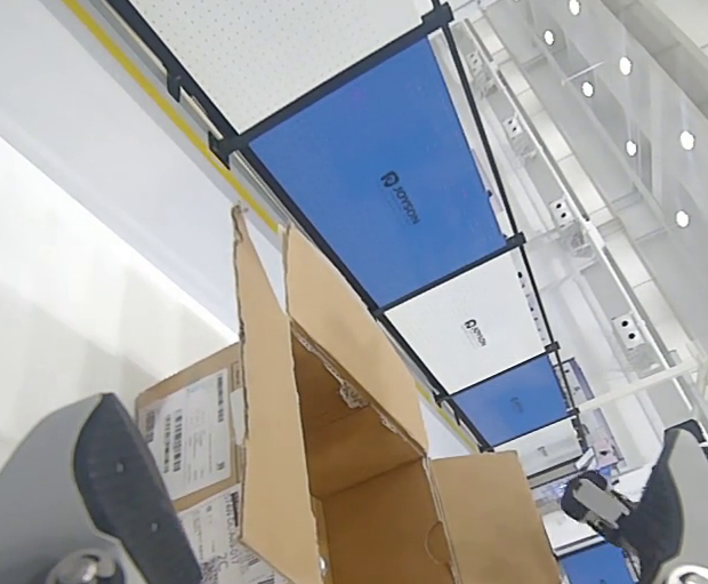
**The surface at (x=528, y=182) and the surface at (x=218, y=297): which of them is farther from the lens? Return JSON.**
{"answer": "surface at (x=528, y=182)"}

**Determine whether the surface at (x=64, y=261) or the surface at (x=568, y=48) is closer to the camera. Return JSON.**
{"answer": "surface at (x=64, y=261)"}

**Which is the more distant of the surface at (x=58, y=77) and the surface at (x=415, y=175)? Return JSON.**
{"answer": "surface at (x=415, y=175)"}

